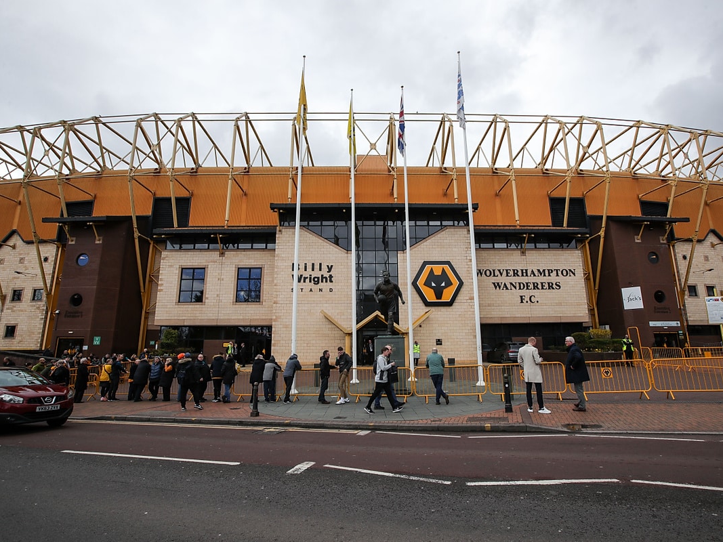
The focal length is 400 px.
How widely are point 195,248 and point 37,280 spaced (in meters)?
14.6

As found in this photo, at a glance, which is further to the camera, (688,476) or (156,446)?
(156,446)

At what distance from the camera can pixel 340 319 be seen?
27.0 m

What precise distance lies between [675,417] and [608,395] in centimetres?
363

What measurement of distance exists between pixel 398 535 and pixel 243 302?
28728mm

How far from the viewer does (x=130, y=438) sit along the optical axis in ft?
29.9

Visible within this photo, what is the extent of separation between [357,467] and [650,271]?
34.1 m

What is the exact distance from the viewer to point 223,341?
29897 mm

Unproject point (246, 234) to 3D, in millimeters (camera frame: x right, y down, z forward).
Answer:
(-9055, -2879, 32100)

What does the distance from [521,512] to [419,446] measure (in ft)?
12.0

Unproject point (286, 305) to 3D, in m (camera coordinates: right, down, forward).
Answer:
(-5.01, 2.33, 27.00)

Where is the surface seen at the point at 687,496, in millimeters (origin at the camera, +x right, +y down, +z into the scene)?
(3804, 2635, 4573)

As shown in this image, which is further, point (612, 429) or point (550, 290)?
point (550, 290)

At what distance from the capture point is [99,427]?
10797mm

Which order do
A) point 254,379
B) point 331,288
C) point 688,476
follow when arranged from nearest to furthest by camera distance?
point 688,476
point 254,379
point 331,288

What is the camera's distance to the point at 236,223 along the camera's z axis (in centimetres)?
3536

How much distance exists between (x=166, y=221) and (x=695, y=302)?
4706 cm

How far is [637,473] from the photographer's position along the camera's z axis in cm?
559

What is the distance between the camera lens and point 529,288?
3115 centimetres

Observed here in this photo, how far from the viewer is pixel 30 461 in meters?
6.95

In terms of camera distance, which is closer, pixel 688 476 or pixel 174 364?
pixel 688 476

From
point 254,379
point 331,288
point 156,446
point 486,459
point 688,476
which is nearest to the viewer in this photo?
point 688,476

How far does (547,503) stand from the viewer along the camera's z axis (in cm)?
453
